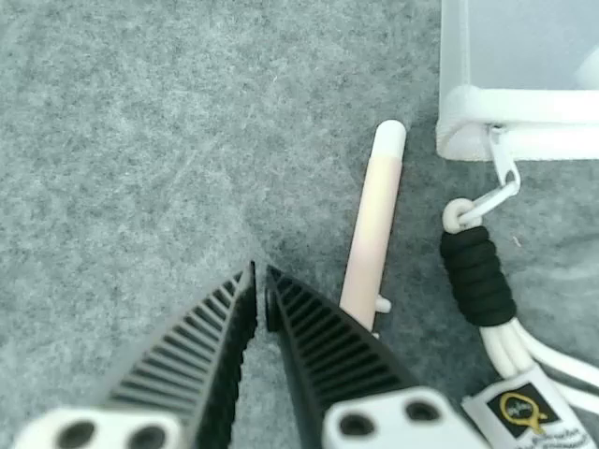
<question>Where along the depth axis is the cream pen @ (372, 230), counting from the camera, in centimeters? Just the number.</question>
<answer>16.0</answer>
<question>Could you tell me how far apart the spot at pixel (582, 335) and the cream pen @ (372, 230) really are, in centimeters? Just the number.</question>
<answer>8.8</answer>
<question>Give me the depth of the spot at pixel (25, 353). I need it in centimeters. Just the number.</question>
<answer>17.2</answer>
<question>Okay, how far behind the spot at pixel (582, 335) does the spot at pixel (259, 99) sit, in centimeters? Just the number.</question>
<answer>3.2</answer>
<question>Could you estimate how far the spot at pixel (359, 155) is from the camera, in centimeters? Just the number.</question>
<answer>18.2</answer>
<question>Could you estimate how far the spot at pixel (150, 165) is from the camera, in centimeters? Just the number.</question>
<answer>18.7</answer>
